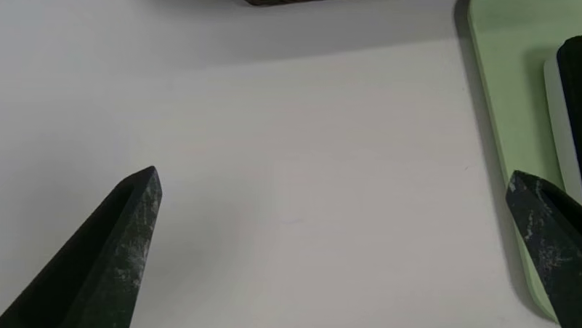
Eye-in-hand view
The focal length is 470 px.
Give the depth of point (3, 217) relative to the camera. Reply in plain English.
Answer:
From where the picture was taken, point (3, 217) is about 34.7 centimetres away.
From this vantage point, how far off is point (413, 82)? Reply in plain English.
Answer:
The distance from the camera to point (413, 82) is 35.8 centimetres.
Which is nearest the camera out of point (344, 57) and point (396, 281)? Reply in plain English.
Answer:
Of point (344, 57) and point (396, 281), nearest the camera position is point (396, 281).
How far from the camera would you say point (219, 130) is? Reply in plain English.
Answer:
The distance from the camera to point (219, 130) is 35.7 centimetres.
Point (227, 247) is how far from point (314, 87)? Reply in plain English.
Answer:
Point (314, 87) and point (227, 247) are 13.7 centimetres apart.
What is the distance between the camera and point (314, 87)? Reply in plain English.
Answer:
The range from the camera to point (314, 87) is 36.3 centimetres.
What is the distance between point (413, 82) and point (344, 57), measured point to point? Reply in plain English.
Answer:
Straight-line distance, point (413, 82) to point (344, 57): 5.7 centimetres.
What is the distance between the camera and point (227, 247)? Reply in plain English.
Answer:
The depth of point (227, 247) is 32.7 centimetres.
